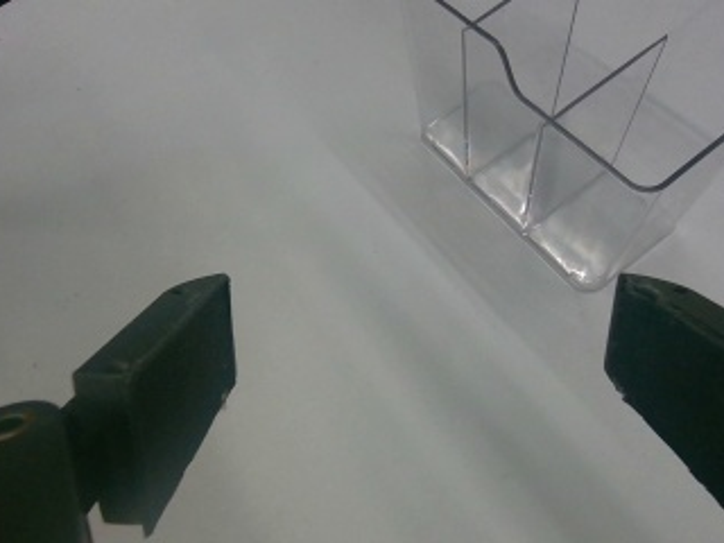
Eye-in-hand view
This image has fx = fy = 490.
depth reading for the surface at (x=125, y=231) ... 29.2 cm
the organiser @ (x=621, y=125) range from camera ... 19.8 cm
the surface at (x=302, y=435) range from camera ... 22.1 cm
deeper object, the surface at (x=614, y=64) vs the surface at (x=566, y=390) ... The surface at (x=614, y=64)
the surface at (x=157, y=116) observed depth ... 32.8 cm
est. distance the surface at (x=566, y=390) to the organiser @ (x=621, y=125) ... 11.2 cm
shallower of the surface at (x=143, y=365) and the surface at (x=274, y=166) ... The surface at (x=143, y=365)
